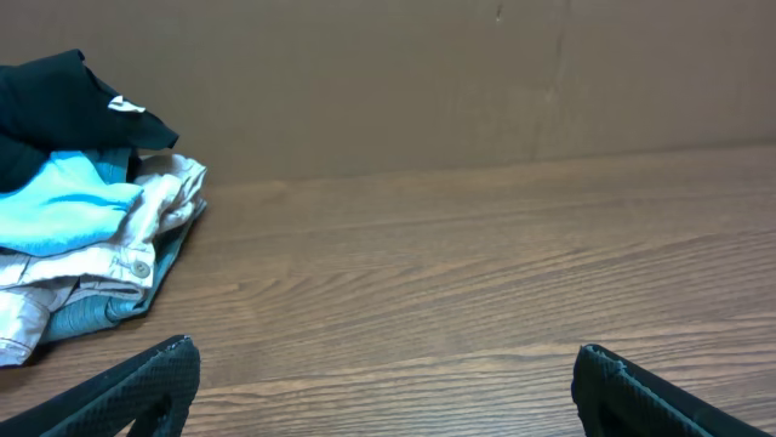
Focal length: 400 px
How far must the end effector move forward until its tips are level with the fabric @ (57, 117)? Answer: 25.3 centimetres
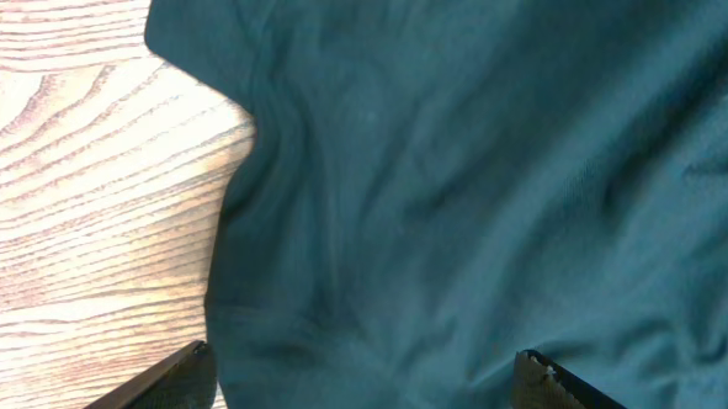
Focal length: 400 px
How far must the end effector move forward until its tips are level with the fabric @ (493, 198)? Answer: 15.6 centimetres
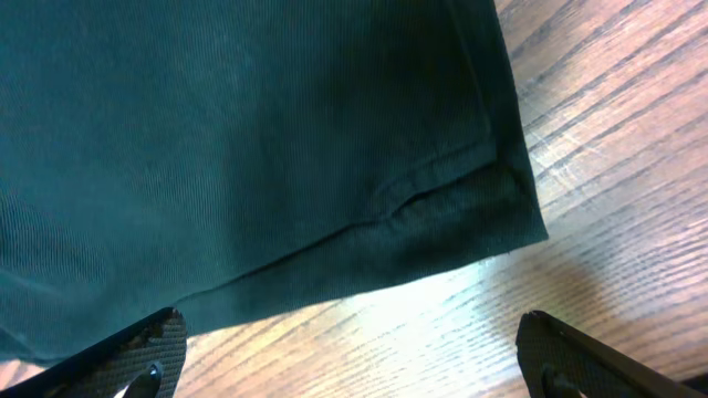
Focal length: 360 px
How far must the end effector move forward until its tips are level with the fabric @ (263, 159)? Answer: 5.0 centimetres
